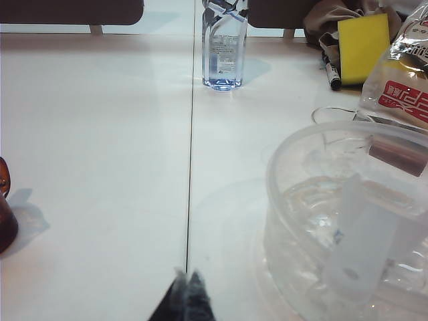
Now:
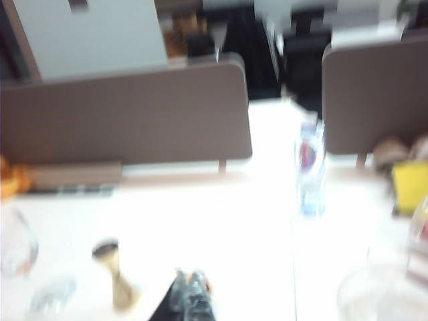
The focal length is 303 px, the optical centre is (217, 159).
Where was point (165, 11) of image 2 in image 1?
out of view
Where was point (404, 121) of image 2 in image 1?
out of view
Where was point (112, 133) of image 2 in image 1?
out of view
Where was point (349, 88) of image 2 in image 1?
out of view
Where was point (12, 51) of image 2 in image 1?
out of view
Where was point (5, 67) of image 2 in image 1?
out of view
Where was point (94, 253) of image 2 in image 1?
out of view
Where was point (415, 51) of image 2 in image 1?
out of view
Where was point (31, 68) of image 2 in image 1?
out of view
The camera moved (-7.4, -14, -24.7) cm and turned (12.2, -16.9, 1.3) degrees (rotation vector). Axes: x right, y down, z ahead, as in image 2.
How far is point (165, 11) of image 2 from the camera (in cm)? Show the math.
In image 1: out of view, so can't triangulate
Depth by eye ≈ 262.6 cm
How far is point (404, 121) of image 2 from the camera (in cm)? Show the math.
In image 1: out of view, so can't triangulate
Depth by eye ≈ 75.5 cm
